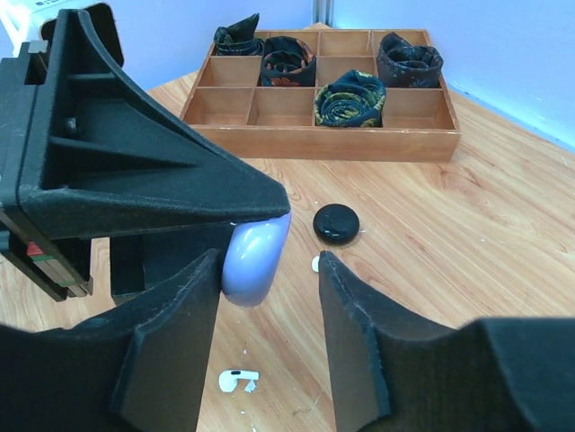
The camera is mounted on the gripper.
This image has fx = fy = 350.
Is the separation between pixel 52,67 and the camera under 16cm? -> yes
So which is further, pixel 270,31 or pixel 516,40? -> pixel 270,31
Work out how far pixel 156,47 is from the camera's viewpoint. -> 56.8cm
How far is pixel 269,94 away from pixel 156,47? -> 23.3cm
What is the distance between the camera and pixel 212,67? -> 54.3cm
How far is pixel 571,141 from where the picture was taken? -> 46.9cm
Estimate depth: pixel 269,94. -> 48.1cm
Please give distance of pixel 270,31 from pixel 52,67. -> 50.8cm
